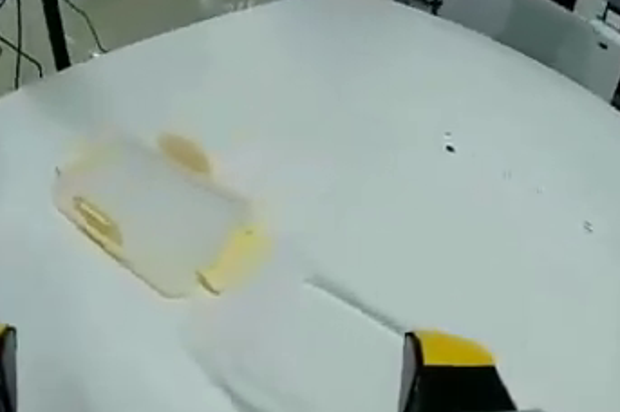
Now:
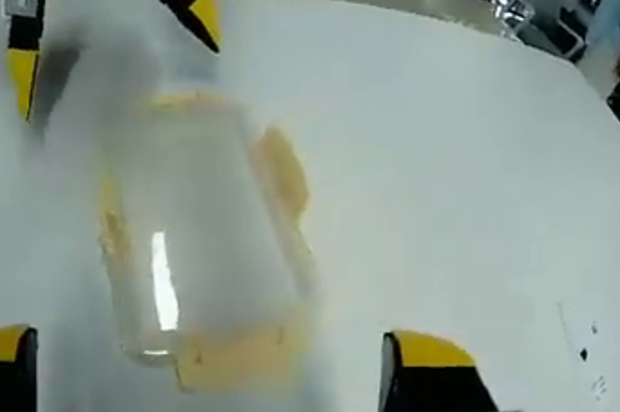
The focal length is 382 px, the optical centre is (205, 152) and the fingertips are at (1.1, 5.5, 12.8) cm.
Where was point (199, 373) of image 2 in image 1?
[218, 277]
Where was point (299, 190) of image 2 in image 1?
[205, 155]
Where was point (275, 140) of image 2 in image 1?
[170, 140]
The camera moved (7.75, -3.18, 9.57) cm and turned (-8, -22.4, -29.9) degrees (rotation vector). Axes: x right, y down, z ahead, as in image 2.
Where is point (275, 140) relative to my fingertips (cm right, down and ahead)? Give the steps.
Same point in image 1: (170, 140)
Lens distortion: small
With the camera's turn undone = (170, 140) rotated by (8, 22.4, 29.9) degrees = (343, 109)
Shift in x = 343 - 275 = 68 px
Pixels from centre = 343 - 205 = 138 px
Depth = (focal length * move right - pixels from centre * move ahead) / shift = (382 * 7.75 - 138 * 9.57) / 68 = (2960.5 - 1320.66) / 68 = 1639.84 / 68 = 24.1 cm
Right of the camera = (x - centre x) * depth / focal length = (275 - 205) * 24.1 / 382 = 4.4 cm
Down from the camera = (y - centre y) * depth / focal length = (140 - 152) * 24.1 / 382 = -0.8 cm
From the fingertips = (right, down, depth) - fingertips = (4.4, -0.8, 24.1) - (1.1, 5.5, 12.8) = (3.3, -6.3, 11.3) cm
Between the fingers? no
